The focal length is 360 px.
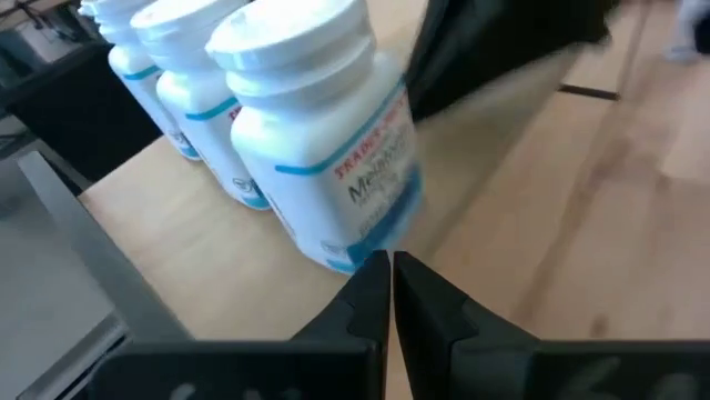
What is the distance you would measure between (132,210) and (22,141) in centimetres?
280.5

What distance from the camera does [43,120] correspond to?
181.9 centimetres

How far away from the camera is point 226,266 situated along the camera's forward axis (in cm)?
15.2

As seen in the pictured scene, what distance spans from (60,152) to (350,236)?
95.72 inches

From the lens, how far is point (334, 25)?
85 mm

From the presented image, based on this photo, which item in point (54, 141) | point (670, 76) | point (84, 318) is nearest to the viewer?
point (670, 76)

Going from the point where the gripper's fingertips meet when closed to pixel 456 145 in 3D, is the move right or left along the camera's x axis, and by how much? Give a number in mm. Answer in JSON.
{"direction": "right", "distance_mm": 36}

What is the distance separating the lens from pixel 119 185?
21.0cm

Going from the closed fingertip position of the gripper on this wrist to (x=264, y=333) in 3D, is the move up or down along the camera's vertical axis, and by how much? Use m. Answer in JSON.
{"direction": "down", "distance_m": 0.027}

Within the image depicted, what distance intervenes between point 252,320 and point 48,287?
205.7 cm

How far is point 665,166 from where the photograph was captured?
11.59 inches

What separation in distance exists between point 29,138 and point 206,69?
114.47 inches

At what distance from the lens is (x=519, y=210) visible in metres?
0.302

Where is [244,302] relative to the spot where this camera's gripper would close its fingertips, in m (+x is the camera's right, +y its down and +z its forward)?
(-0.054, 0.019, 0.028)

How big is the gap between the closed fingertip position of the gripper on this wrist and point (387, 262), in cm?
1.5

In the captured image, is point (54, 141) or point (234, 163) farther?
point (54, 141)

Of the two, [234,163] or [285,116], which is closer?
[285,116]

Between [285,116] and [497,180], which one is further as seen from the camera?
[497,180]

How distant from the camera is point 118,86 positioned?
6.630 feet

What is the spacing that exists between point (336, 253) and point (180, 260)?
83mm

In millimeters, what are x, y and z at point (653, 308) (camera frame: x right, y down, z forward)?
(189, 67, 227)

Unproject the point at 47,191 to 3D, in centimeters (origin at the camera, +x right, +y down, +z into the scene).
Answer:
(-14.4, -0.5, 16.5)

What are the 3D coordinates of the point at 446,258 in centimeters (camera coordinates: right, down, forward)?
(7.1, 4.4, 28.9)

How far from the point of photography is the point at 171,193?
7.59 inches

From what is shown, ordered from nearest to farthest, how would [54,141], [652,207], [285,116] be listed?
[285,116], [652,207], [54,141]

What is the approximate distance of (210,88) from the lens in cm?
12.1

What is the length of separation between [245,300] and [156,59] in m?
0.090
